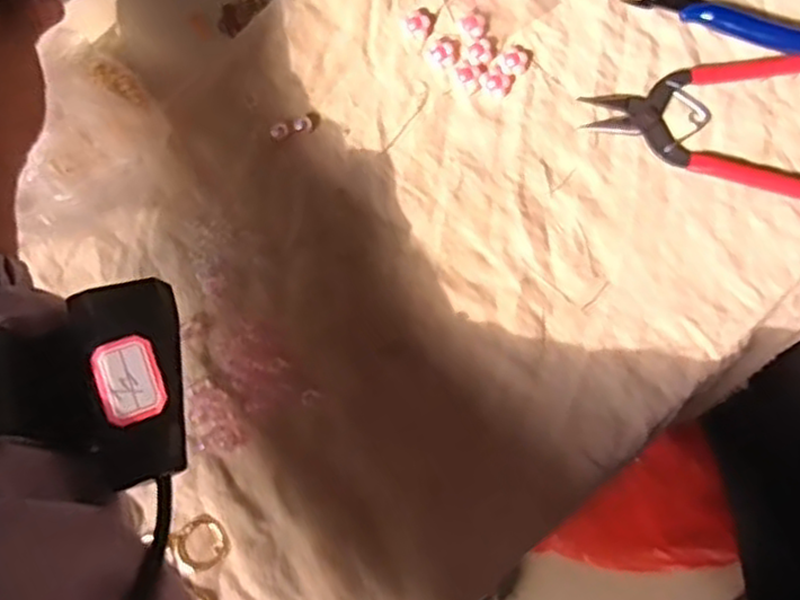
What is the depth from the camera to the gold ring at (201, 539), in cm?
34.7
